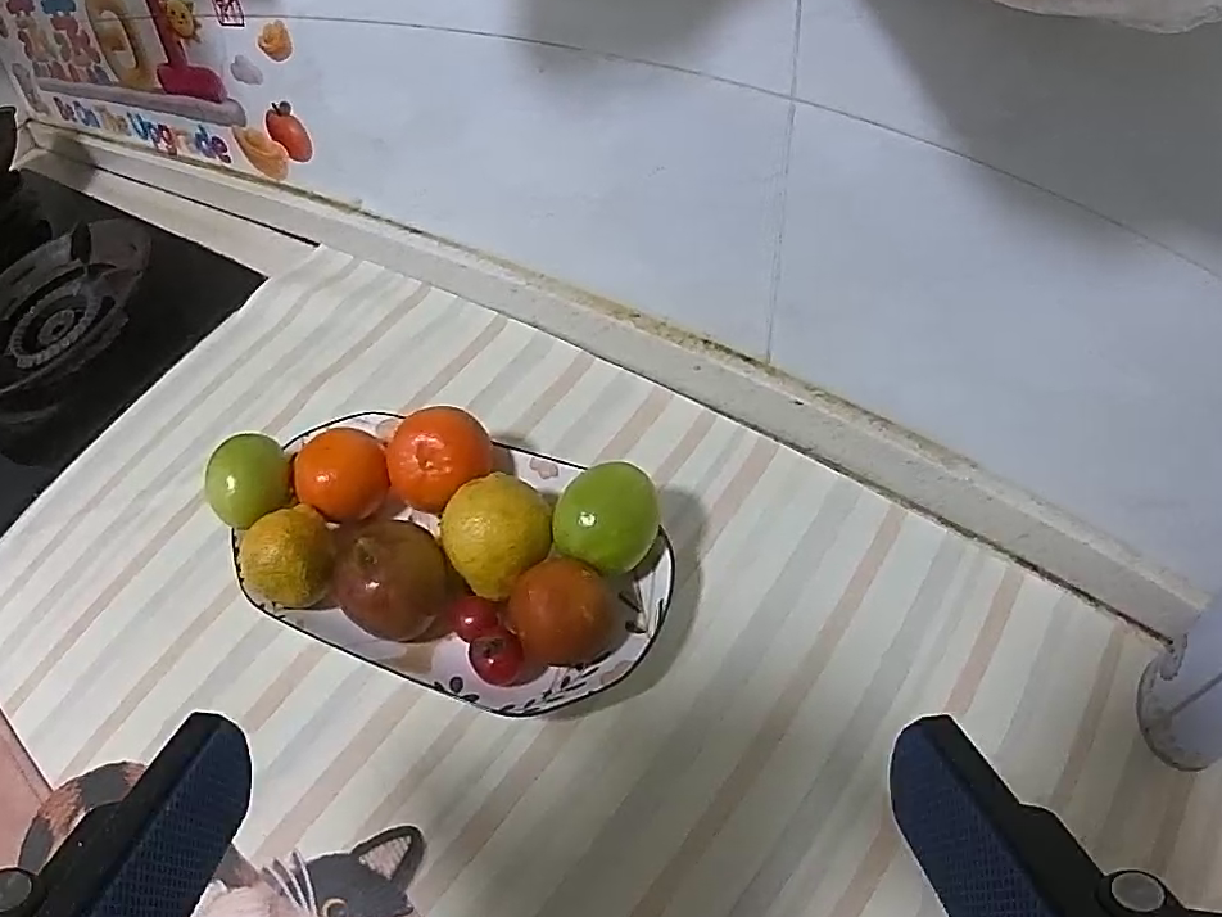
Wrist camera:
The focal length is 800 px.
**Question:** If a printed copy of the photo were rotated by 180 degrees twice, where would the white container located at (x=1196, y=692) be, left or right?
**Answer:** right

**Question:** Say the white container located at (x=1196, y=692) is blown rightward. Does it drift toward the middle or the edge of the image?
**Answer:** the edge

